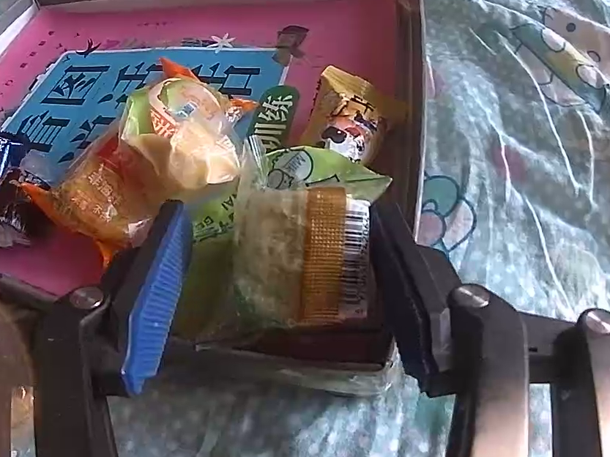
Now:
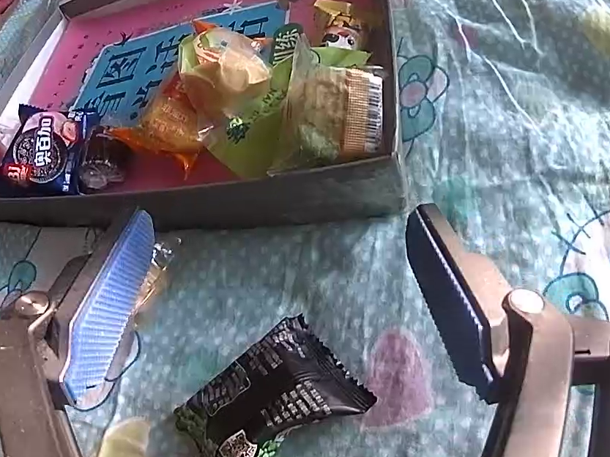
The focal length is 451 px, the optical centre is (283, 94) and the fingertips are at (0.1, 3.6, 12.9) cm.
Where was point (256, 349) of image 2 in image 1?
out of view
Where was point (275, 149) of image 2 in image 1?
[219, 292]
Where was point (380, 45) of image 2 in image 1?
[396, 152]
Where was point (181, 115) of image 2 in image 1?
[112, 192]
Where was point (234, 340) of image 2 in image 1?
out of view
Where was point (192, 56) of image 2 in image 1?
[143, 116]
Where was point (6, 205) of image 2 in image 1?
out of view
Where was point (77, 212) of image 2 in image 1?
out of view
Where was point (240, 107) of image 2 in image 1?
[190, 205]
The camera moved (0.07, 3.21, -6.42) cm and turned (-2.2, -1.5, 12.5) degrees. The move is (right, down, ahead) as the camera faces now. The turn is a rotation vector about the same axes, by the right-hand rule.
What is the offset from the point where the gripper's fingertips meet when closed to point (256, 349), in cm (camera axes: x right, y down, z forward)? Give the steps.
Match in image 1: out of view, so can't triangulate
Estimated depth: about 15.0 cm
Right of the camera: about -1.0 cm
Down from the camera: about 9.6 cm
From the fingertips = (right, down, depth) - fingertips = (-1.0, 9.6, 15.0) - (0.1, 3.6, 12.9) = (-1.1, 6.0, 2.1) cm
Is that point where the fingertips would close? no
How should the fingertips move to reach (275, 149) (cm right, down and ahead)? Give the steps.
Match in image 1: (219, 292)
Lens distortion: too large to triangulate
Estimated depth: about 18.4 cm
Right of the camera = (x - centre x) * depth / focal length = (275 - 283) * 18.4 / 451 = -0.3 cm
Down from the camera = (y - centre y) * depth / focal length = (149 - 94) * 18.4 / 451 = 2.2 cm
From the fingertips = (right, down, depth) - fingertips = (-0.3, 2.2, 18.4) - (0.1, 3.6, 12.9) = (-0.4, -1.4, 5.5) cm
Is that point where the fingertips would close? no
